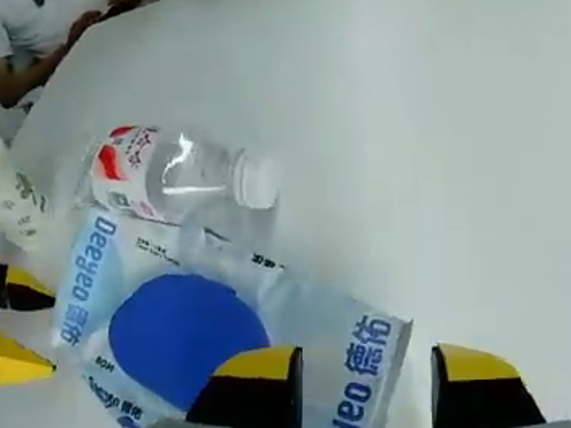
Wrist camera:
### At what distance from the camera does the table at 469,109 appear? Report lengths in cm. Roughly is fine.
It's 22cm away.

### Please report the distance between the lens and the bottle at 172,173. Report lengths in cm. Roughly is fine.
It's about 18cm away.

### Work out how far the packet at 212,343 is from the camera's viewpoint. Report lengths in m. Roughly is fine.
Close to 0.17m.

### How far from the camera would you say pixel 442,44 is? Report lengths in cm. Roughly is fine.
The depth is 27cm.

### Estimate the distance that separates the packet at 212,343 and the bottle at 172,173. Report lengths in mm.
Roughly 92mm.

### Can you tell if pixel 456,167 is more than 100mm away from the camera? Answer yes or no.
Yes.

